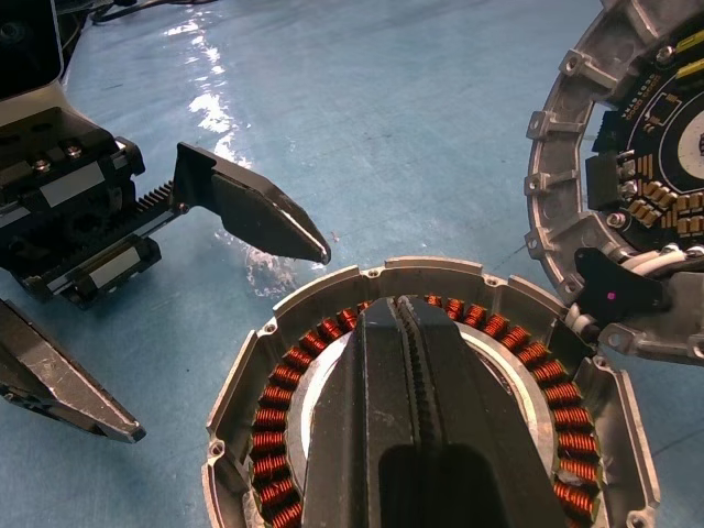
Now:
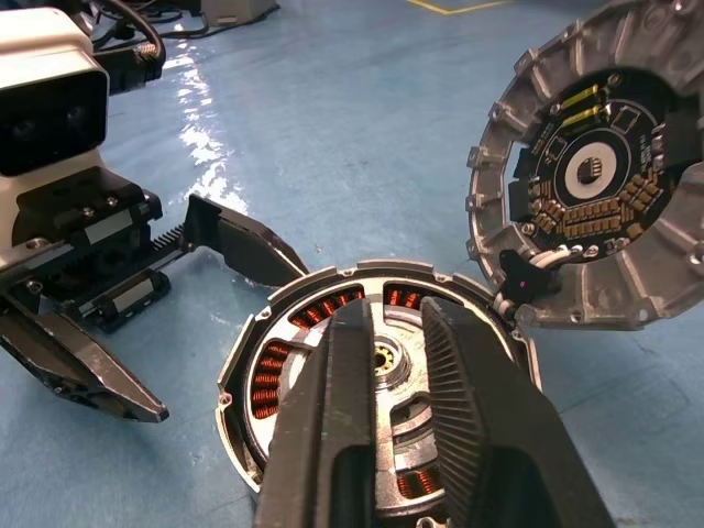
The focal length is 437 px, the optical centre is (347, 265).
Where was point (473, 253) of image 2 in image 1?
[535, 250]
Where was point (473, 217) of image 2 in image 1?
[534, 203]
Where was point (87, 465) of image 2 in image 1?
[56, 511]
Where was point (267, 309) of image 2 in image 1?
[273, 322]
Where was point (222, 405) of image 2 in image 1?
[212, 457]
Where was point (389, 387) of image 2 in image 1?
hidden
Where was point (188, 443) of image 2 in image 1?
[179, 483]
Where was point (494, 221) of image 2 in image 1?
[565, 209]
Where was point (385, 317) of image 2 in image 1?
hidden
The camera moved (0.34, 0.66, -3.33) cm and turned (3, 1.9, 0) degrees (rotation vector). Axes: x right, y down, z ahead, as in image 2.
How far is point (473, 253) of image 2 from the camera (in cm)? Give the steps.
Match in image 1: (535, 250)
Lens distortion: small
With the camera's turn undone = (535, 250) rotated by (-3, -1.9, 0) degrees = (518, 273)
Parallax in x = 518 - 473 = 45 px
Pixels from centre = 518 - 347 = 171 px
Depth = (focal length * move right - pixels from centre * move ahead) / parallax = (437 * 0.34 - 171 * (-3.33)) / 45 = (148.58 - (-569.43)) / 45 = 718.01 / 45 = 16.0 cm
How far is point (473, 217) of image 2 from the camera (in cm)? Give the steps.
Match in image 1: (534, 203)
Lens distortion: small
With the camera's turn undone = (534, 203) rotated by (-3, -1.9, 0) degrees = (516, 227)
Parallax in x = 516 - 473 = 43 px
Pixels from centre = 516 - 347 = 169 px
Depth = (focal length * move right - pixels from centre * move ahead) / parallax = (437 * 0.34 - 169 * (-3.33)) / 43 = (148.58 - (-562.77)) / 43 = 711.35 / 43 = 16.5 cm
